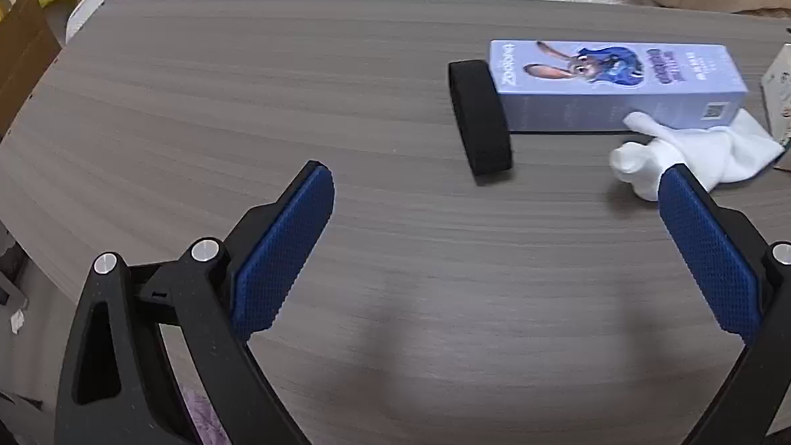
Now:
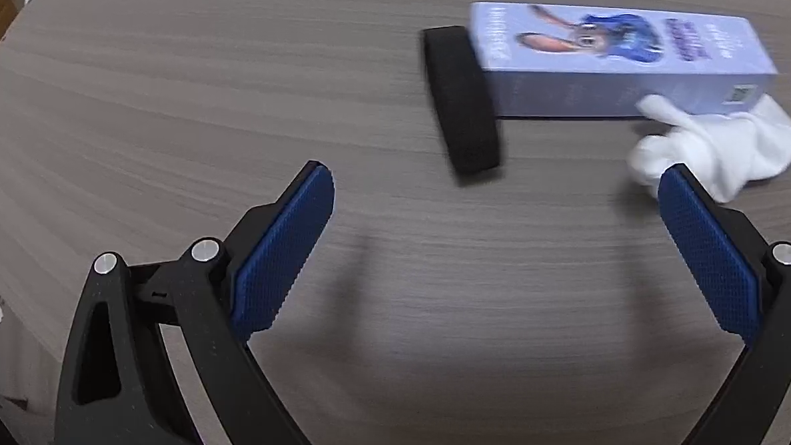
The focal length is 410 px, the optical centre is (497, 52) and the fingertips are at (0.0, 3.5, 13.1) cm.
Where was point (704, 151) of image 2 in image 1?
[677, 157]
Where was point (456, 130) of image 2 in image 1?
[475, 139]
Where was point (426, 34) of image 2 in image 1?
[451, 67]
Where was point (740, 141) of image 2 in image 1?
[714, 150]
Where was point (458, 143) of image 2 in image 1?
[476, 149]
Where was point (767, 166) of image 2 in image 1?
[739, 170]
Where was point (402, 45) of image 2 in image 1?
[432, 75]
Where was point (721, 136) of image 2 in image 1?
[696, 145]
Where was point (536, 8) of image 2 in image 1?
[540, 44]
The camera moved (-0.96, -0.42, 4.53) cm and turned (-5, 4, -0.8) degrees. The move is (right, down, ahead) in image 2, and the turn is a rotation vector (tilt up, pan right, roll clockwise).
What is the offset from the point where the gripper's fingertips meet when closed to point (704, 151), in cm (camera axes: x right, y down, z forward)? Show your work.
In image 1: (677, 157)
Lens distortion: too large to triangulate
Estimated depth ≈ 14.7 cm
Right of the camera ≈ 8.4 cm
Down from the camera ≈ 4.0 cm
From the fingertips = (right, down, depth) - fingertips = (8.4, 4.0, 14.7) - (0.0, 3.5, 13.1) = (8.4, 0.5, 1.6) cm
Would closing now pinch that exact spot? no
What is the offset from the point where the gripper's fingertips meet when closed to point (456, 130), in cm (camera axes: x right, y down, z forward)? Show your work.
In image 1: (475, 139)
Lens distortion: small
Corrected for the turn = (475, 139) rotated by (5, -4, 0.8) degrees = (446, 102)
Parallax in y = 102 - 130 = -28 px
Pixels from centre = 102 - 52 = 50 px
Depth = (focal length · move down - pixels from centre · move ahead) / parallax = (410 · (-0.42) - 50 · 4.53) / (-28) = (-172.2 - 226.5) / (-28) = -398.7 / (-28) = 14.2 cm
Right of the camera = (x - centre x) · depth / focal length = (456 - 497) · 14.2 / 410 = -1.4 cm
Down from the camera = (y - centre y) · depth / focal length = (130 - 52) · 14.2 / 410 = 2.7 cm
From the fingertips = (right, down, depth) - fingertips = (-1.4, 2.7, 14.2) - (0.0, 3.5, 13.1) = (-1.4, -0.8, 1.1) cm
Would closing now pinch that exact spot? maybe
